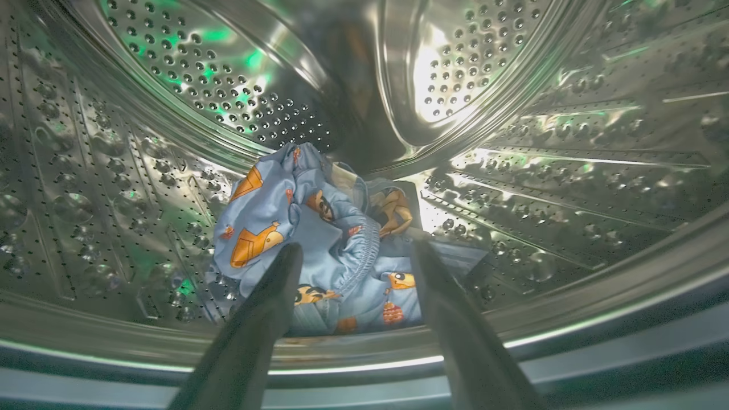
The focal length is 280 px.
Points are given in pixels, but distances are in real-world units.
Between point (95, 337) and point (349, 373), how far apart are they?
148mm

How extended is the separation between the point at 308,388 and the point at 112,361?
0.361ft

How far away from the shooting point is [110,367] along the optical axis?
0.14 metres

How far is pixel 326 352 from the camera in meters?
0.18

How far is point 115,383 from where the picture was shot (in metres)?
0.14

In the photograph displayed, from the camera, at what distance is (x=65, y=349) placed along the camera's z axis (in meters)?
0.14

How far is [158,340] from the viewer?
0.552 feet

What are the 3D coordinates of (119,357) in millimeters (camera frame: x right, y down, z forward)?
(-138, 89, 150)

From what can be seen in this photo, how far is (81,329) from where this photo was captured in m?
0.15

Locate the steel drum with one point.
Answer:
[143, 114]

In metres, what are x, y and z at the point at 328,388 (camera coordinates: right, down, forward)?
(-0.020, 0.110, 0.161)

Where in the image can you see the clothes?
[273,222]

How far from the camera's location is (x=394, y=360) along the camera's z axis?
0.546ft

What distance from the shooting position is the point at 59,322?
146mm
